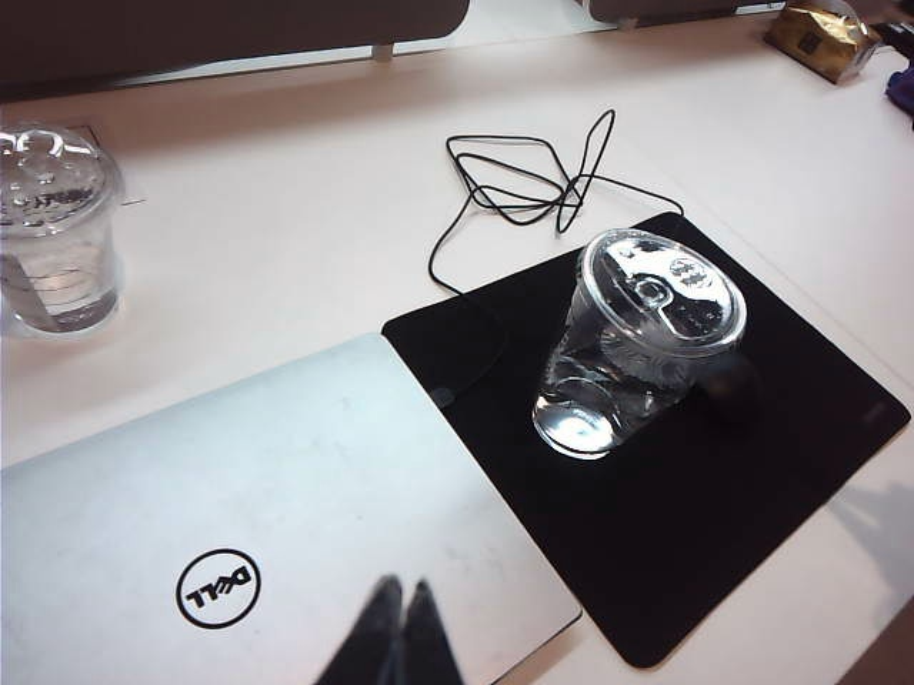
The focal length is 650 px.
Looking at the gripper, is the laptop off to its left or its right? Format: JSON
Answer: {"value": "left"}
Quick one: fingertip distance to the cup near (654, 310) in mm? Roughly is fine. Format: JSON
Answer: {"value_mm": 276}
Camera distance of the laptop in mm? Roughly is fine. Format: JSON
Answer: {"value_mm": 347}
